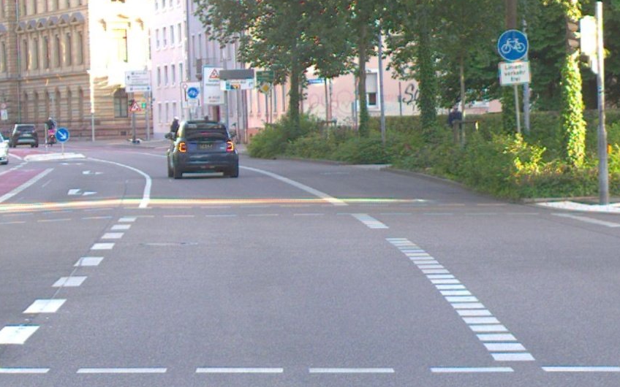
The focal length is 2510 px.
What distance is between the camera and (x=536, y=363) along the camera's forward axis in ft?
51.6

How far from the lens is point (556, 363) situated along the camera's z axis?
51.7ft

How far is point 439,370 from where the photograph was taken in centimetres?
1534

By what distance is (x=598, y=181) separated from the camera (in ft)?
143

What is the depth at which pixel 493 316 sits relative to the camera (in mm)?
19267

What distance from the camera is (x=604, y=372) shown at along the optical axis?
49.7 ft
